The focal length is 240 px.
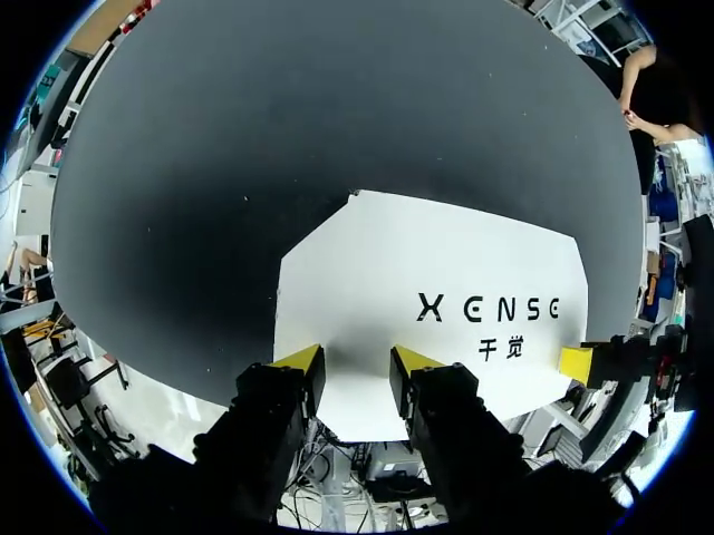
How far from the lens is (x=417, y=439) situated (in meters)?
0.062

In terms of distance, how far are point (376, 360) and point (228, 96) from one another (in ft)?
0.769

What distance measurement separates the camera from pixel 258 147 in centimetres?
15.2

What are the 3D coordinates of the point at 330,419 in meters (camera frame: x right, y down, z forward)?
(-0.016, 0.090, 0.112)

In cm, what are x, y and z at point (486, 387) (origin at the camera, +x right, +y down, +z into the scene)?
(8.2, 8.1, 12.0)

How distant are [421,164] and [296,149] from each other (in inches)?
3.70

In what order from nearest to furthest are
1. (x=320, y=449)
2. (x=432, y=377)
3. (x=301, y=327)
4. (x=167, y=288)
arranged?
(x=432, y=377) → (x=301, y=327) → (x=167, y=288) → (x=320, y=449)

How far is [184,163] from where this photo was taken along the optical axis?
146mm

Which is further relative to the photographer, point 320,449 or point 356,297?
point 320,449

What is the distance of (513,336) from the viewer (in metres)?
0.124

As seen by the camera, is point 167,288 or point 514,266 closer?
point 514,266

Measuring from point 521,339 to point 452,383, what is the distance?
9.4cm

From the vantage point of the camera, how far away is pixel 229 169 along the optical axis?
0.152m

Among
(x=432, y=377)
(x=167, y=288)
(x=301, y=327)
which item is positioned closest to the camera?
(x=432, y=377)

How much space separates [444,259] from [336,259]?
0.192 ft

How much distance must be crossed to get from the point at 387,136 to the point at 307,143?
0.198 ft

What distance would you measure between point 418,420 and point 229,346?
15.9 cm

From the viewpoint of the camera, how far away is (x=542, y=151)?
17.3 centimetres

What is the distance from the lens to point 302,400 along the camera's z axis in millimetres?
74

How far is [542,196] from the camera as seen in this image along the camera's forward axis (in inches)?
6.95

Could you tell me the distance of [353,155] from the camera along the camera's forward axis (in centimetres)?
15.9

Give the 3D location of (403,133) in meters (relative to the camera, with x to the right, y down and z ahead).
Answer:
(0.034, -0.100, 0.161)

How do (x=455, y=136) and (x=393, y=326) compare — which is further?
(x=455, y=136)
